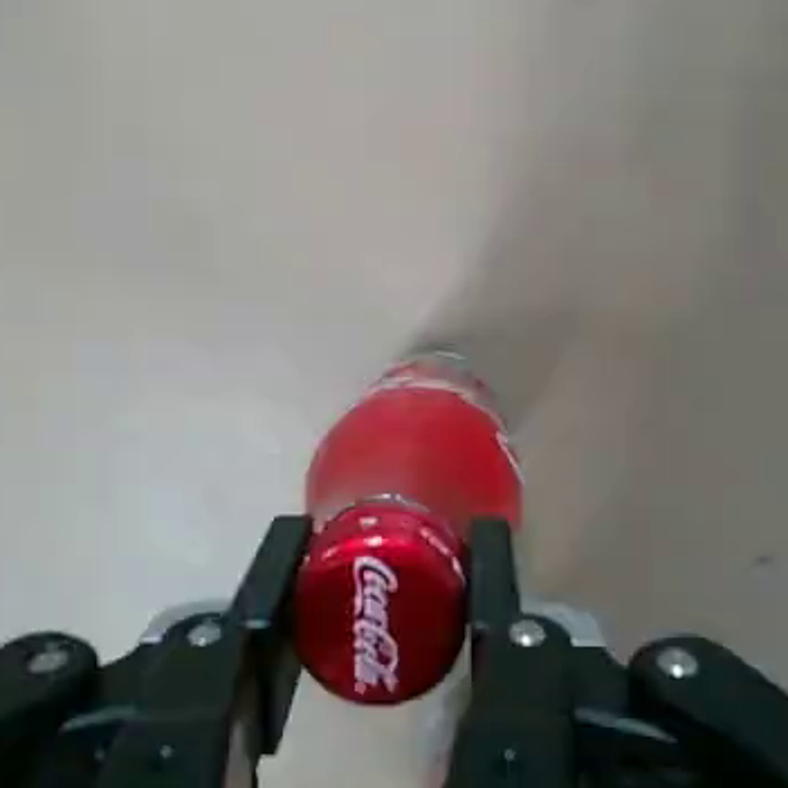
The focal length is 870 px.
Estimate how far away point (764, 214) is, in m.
0.328
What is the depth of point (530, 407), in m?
0.331
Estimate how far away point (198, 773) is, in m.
0.078
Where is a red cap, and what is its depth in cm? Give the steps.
Position in the image: (382, 578)
Edges: (379, 504), (379, 703)
Span in the image = 703 - 504 = 199 px
Real span: about 2.8 cm
Distance = focal length * real span / span in the image = 870 * 2.8 / 199 = 12.2 cm
